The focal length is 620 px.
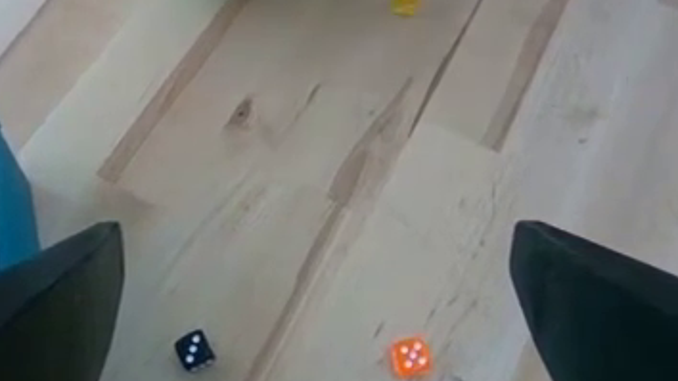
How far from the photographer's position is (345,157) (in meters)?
0.32

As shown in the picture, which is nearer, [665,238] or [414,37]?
[665,238]

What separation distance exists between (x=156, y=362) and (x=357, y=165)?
0.441ft

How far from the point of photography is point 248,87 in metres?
0.33

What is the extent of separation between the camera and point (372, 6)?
358mm

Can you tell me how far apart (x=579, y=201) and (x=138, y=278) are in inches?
8.50

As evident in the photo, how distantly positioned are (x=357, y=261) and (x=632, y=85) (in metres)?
0.18

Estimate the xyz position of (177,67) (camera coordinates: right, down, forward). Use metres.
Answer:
(-0.090, -0.068, 0.335)

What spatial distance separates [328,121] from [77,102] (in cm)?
13.7

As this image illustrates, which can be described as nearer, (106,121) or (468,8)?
(106,121)

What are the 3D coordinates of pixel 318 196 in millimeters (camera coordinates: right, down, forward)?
(-11, 2, 311)

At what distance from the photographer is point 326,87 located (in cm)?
33.6

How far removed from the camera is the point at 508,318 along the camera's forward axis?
295 mm

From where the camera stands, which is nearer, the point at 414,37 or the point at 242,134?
the point at 242,134

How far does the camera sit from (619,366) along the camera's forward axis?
0.09 m

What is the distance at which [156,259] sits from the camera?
0.964 ft

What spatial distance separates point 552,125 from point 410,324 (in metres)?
0.13

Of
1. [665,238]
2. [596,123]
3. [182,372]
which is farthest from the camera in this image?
[596,123]

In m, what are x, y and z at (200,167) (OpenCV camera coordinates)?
(-0.071, -0.012, 0.313)

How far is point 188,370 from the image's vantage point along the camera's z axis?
0.889ft

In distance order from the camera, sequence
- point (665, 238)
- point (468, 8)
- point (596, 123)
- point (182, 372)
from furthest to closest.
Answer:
1. point (468, 8)
2. point (596, 123)
3. point (665, 238)
4. point (182, 372)

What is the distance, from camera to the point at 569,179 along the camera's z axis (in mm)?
323

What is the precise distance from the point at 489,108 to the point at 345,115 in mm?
76
